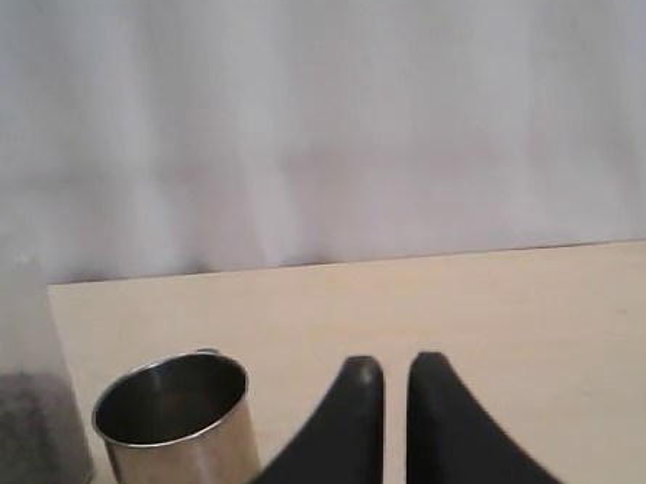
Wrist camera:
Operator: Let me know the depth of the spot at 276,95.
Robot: 68.0 centimeters
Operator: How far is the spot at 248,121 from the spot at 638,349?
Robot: 40.2 centimeters
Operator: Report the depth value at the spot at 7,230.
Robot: 41.2 centimeters
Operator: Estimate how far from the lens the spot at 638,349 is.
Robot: 54.5 centimeters
